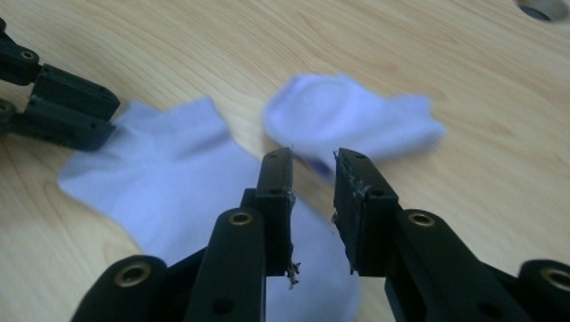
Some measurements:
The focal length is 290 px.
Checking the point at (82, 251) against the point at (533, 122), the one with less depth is the point at (82, 251).
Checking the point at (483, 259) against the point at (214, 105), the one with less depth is the point at (483, 259).
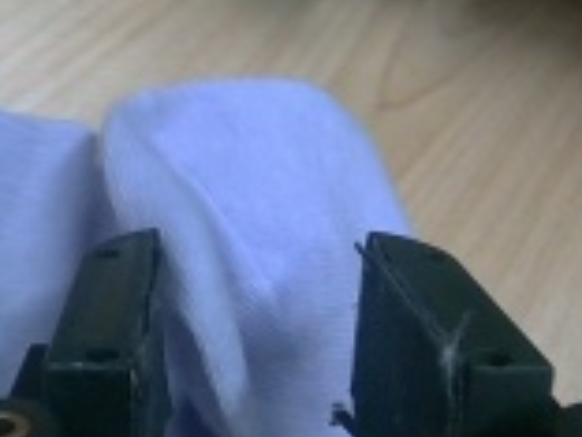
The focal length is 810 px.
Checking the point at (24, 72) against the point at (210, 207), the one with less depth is the point at (210, 207).
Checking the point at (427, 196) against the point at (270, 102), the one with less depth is the point at (270, 102).
